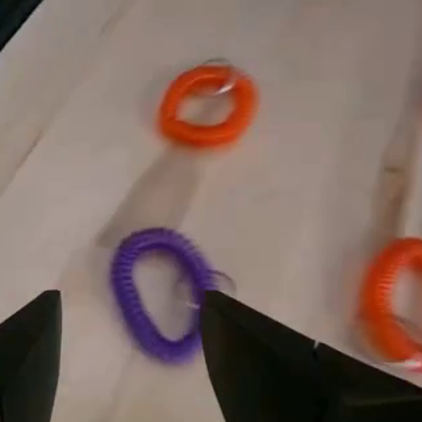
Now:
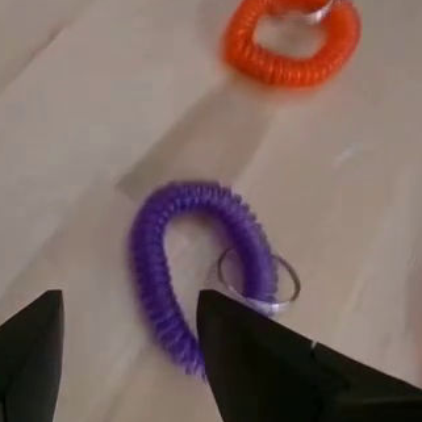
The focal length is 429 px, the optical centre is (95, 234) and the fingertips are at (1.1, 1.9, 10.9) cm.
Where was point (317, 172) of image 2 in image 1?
[241, 205]
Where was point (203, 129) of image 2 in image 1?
[152, 189]
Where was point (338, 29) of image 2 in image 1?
[243, 97]
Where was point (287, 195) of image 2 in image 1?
[220, 225]
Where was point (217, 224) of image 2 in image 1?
[171, 256]
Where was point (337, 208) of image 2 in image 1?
[259, 228]
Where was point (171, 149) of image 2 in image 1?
[130, 208]
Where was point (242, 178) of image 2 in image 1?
[185, 220]
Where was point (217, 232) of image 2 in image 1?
[172, 262]
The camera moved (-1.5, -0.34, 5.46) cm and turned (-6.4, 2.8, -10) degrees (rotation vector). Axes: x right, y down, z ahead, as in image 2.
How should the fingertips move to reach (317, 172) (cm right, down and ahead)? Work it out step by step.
Same point in image 1: (241, 205)
Lens distortion: small
With the camera's turn undone = (241, 205) rotated by (6.4, -2.8, 10) degrees = (226, 181)
Disparity in x = 226 - 317 = -91 px
Pixels from centre = 226 - 95 = 131 px
Depth = (focal length * move right - pixels from centre * move ahead) / disparity = (429 * (-1.5) - 131 * 5.46) / (-91) = (-643.5 - 715.26) / (-91) = -1358.76 / (-91) = 14.9 cm
Right of the camera = (x - centre x) * depth / focal length = (317 - 95) * 14.9 / 429 = 7.7 cm
Down from the camera = (y - centre y) * depth / focal length = (172 - 234) * 14.9 / 429 = -2.2 cm
From the fingertips = (right, down, depth) - fingertips = (7.7, -2.2, 14.9) - (1.1, 1.9, 10.9) = (6.6, -4.1, 4.0) cm
Would the fingertips close on that exact spot? no
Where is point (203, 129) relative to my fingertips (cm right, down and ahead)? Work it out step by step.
Same point in image 1: (152, 189)
Lens distortion: small
With the camera's turn undone = (152, 189) rotated by (6.4, -2.8, 10) degrees = (143, 149)
Disparity in x = 143 - 203 = -60 px
Pixels from centre = 143 - 95 = 48 px
Depth = (focal length * move right - pixels from centre * move ahead) / disparity = (429 * (-1.5) - 48 * 5.46) / (-60) = (-643.5 - 262.08) / (-60) = -905.58 / (-60) = 15.1 cm
Right of the camera = (x - centre x) * depth / focal length = (203 - 95) * 15.1 / 429 = 3.8 cm
Down from the camera = (y - centre y) * depth / focal length = (129 - 234) * 15.1 / 429 = -3.7 cm
From the fingertips = (right, down, depth) - fingertips = (3.8, -3.7, 15.1) - (1.1, 1.9, 10.9) = (2.7, -5.6, 4.2) cm
Would the fingertips close on that exact spot? no
